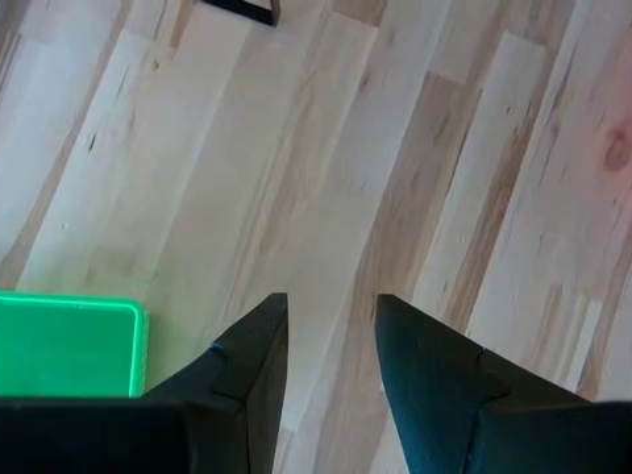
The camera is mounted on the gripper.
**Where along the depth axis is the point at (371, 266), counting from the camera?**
0.307 m

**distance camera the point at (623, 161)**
0.319 m

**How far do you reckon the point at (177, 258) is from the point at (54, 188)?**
0.103 m

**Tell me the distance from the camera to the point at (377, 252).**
0.308 m

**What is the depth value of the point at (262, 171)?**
0.308 m

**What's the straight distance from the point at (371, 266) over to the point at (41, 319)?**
0.238 m

